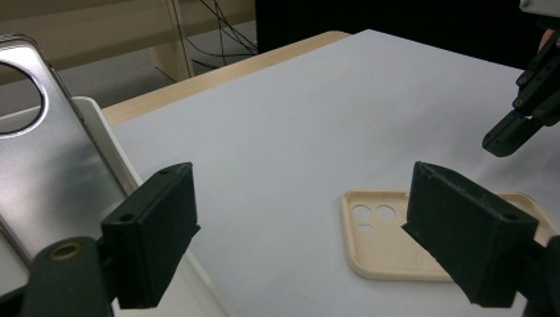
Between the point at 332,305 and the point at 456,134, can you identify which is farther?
the point at 456,134

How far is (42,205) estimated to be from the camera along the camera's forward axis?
0.706ft

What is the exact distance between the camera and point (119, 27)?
4.623 feet

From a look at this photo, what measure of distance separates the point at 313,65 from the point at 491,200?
0.463m

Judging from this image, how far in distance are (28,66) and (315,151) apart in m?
0.260

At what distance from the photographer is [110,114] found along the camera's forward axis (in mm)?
432

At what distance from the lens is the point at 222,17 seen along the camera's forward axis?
1.646m

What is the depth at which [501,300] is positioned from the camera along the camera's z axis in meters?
0.069

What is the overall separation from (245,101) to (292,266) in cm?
25.9

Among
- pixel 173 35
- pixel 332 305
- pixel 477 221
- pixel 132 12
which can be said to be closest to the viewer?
pixel 477 221

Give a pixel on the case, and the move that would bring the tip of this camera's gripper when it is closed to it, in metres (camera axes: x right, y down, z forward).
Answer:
(385, 238), offset (0.077, 0.058, 0.123)

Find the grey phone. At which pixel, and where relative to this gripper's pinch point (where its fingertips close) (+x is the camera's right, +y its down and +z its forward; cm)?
(41, 173), offset (-18.9, 0.4, 10.1)

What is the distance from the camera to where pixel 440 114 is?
378mm

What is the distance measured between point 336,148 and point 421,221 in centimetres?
23.8

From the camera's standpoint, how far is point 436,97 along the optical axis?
0.411 meters

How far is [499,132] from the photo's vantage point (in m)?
0.264

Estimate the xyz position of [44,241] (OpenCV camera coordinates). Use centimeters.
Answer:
(-17.8, 6.2, 21.5)

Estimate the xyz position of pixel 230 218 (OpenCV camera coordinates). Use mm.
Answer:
(-44, 53, 255)

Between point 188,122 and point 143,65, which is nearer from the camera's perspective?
point 188,122
